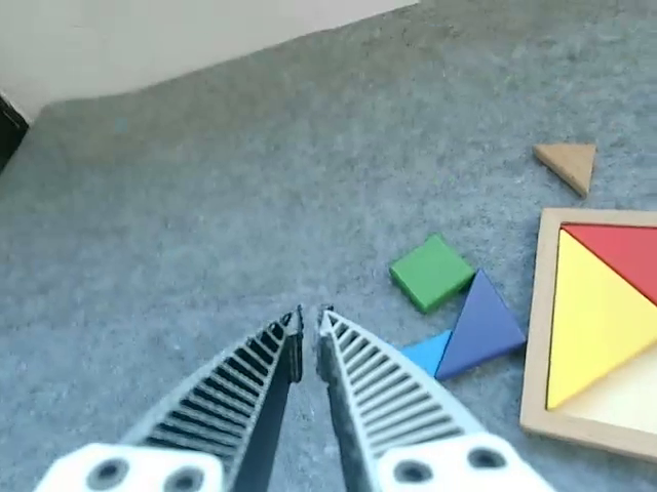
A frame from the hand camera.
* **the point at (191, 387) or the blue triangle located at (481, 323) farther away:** the blue triangle located at (481, 323)
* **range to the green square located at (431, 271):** 9.9 inches
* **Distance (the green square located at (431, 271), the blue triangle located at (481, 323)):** 1.5 inches
